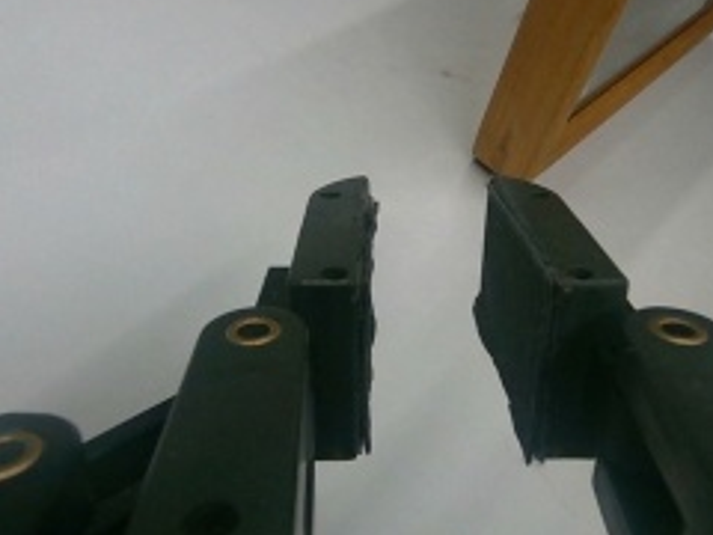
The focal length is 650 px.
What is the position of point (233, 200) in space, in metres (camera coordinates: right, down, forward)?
(-0.033, -0.018, 0.173)

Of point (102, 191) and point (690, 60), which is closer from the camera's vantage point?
point (102, 191)

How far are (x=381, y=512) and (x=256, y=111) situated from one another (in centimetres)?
11.7

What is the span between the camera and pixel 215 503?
0.176 feet

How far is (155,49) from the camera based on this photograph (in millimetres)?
193

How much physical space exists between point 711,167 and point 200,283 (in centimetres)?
19.7

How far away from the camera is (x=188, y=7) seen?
0.207 m

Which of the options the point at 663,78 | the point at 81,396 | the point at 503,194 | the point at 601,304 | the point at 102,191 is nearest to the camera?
the point at 601,304

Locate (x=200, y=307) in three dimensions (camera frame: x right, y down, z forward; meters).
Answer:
(-0.037, 0.010, 0.155)

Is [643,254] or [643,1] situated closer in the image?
[643,1]

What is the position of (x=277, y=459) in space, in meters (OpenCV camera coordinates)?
(-0.007, 0.017, 0.058)

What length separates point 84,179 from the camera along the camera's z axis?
0.164 meters

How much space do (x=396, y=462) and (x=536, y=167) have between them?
0.100 metres

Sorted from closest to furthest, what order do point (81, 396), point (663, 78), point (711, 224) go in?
point (81, 396) → point (711, 224) → point (663, 78)

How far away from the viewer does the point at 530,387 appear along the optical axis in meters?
0.087

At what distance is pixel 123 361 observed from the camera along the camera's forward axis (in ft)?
0.473

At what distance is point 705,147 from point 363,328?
0.220 metres

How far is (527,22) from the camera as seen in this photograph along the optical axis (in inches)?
6.61

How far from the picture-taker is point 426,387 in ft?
0.526

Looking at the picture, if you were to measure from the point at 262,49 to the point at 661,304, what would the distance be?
0.149m

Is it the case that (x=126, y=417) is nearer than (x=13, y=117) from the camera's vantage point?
Yes

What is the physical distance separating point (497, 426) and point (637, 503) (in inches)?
3.50

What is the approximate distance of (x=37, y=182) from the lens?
0.161m
